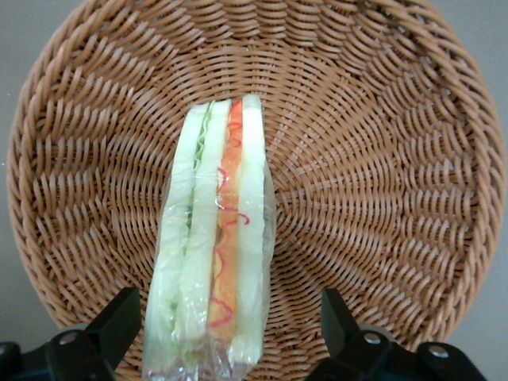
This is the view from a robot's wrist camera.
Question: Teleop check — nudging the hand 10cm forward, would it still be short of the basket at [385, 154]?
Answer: No.

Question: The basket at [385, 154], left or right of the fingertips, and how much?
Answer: About 4.0in right, I think.

